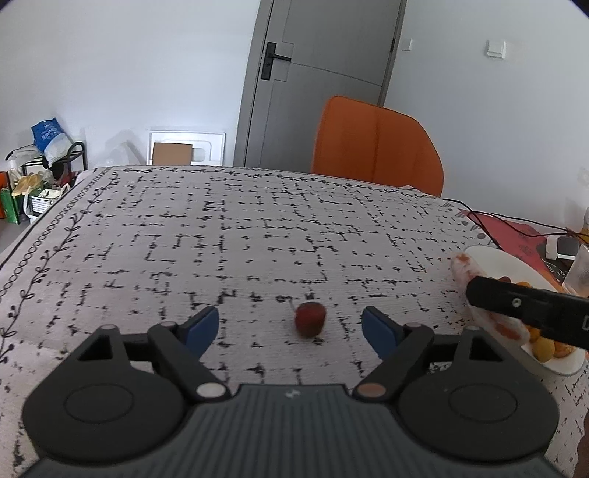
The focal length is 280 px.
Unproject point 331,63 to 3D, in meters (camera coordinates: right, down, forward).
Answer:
(0.235, -1.084, 1.353)

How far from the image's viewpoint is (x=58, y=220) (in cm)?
23.2

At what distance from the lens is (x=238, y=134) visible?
59.27 inches

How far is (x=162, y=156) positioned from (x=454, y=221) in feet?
4.988

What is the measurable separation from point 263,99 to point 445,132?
1.003 m

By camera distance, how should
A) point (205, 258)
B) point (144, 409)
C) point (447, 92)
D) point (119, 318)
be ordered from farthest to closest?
point (447, 92), point (205, 258), point (119, 318), point (144, 409)

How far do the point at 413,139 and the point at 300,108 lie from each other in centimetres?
92.9

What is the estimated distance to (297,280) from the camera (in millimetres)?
232

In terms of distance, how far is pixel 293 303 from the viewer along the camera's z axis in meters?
0.211

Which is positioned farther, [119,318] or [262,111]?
[262,111]

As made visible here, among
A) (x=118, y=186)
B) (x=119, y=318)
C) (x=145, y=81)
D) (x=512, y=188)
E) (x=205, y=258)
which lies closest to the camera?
(x=119, y=318)

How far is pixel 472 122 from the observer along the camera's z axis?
2.954 ft

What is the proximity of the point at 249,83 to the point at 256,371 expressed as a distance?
156.3 centimetres

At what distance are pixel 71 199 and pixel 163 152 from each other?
4.341ft

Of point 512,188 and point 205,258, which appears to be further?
point 512,188

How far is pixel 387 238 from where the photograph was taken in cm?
32.7

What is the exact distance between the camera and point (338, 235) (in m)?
0.308

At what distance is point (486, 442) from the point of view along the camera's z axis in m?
0.034

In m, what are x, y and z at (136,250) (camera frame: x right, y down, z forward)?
(-0.141, 0.004, 0.221)

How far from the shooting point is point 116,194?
0.303 m

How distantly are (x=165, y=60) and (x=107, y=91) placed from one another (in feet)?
1.314

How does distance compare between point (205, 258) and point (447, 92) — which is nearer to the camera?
point (205, 258)

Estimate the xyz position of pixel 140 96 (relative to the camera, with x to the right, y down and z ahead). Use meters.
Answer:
(-0.877, -0.867, 1.234)
